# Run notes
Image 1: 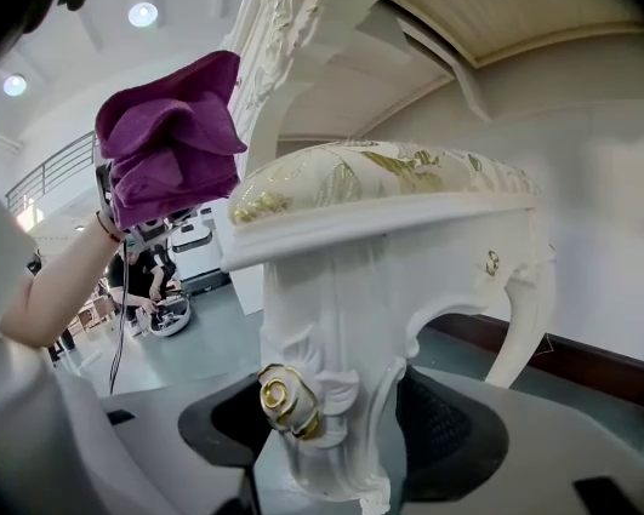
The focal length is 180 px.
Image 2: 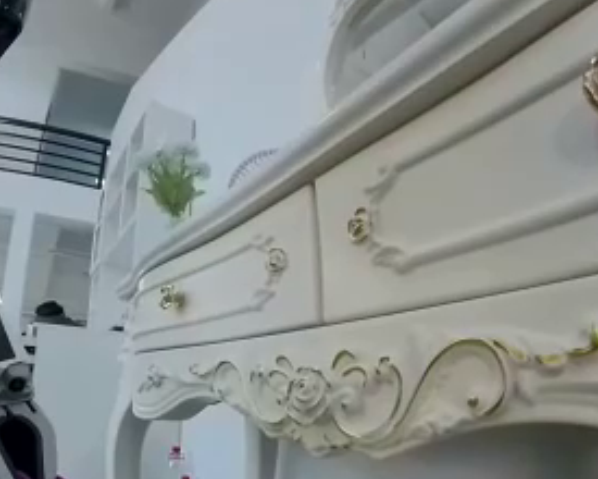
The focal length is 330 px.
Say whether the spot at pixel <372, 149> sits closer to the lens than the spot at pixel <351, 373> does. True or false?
false

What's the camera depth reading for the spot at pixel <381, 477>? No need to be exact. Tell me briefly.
I'd estimate 547 mm.

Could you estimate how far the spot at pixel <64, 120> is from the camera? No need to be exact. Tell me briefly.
That's 3623 mm.

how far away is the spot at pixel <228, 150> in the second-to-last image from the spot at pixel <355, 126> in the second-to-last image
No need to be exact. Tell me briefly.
I'd say 395 mm.

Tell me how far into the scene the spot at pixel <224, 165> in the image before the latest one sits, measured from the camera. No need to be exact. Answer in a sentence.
The spot at pixel <224, 165> in the image before the latest one sits about 134 mm away.

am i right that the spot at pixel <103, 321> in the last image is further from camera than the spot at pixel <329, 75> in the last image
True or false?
true

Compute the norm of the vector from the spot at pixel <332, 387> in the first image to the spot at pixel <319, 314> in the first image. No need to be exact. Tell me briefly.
Around 29 mm.

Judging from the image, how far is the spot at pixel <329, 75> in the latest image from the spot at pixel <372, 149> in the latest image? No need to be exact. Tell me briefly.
It comes to 788 mm.

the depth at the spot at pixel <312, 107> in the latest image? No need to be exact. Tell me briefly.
Somewhere near 979 mm.

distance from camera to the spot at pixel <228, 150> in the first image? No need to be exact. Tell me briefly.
Estimated at 122 mm.

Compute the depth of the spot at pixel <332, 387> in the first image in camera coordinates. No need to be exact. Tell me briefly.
Its depth is about 59 mm.

